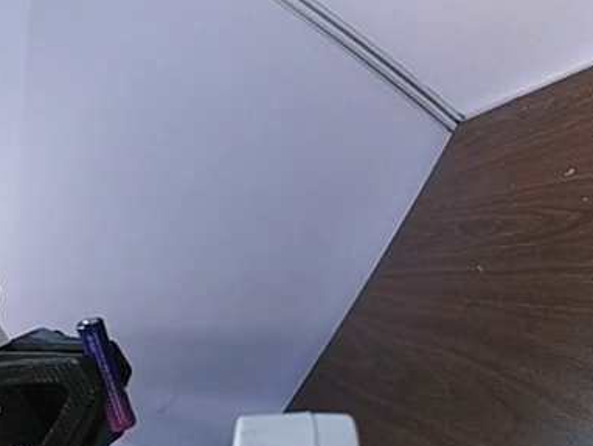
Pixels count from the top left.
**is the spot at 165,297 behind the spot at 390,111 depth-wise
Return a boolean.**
False

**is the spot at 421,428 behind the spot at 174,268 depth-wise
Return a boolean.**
False

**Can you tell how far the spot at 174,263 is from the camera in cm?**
79.1

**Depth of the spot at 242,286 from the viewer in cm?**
81.5

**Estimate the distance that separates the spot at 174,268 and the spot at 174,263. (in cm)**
0.7

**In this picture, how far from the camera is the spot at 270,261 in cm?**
83.0

